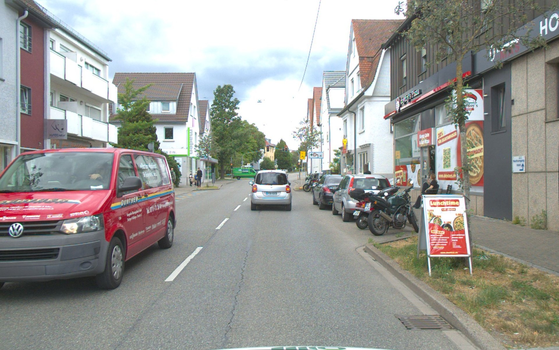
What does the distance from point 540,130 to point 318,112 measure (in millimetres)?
52571

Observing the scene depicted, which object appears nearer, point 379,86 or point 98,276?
point 98,276

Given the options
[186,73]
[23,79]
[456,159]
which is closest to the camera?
[456,159]

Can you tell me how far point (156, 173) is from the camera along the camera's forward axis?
29.8 ft

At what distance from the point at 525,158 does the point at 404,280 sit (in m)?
7.11

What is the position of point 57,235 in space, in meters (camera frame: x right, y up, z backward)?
(-2.93, -0.78, -6.08)

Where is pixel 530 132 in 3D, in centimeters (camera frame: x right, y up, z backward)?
(619, 94, -1181)

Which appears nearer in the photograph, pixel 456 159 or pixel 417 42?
pixel 417 42

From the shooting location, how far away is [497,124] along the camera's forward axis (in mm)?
13863

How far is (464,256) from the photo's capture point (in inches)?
274

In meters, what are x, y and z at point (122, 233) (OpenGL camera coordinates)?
(-2.24, -0.80, -6.50)

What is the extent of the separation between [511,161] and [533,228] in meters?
2.22

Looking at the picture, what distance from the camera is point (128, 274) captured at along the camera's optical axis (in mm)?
6744

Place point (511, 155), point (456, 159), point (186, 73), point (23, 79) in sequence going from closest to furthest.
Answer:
point (511, 155) < point (456, 159) < point (23, 79) < point (186, 73)

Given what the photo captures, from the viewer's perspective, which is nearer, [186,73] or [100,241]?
[100,241]

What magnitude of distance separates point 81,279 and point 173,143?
46.1m

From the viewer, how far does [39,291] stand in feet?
20.6

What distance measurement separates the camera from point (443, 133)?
58.7 feet

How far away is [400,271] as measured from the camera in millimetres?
7133

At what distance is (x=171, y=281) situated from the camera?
675 centimetres

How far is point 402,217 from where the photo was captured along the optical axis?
39.1 ft

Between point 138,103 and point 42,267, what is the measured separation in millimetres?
42512

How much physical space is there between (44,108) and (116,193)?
15.3 meters
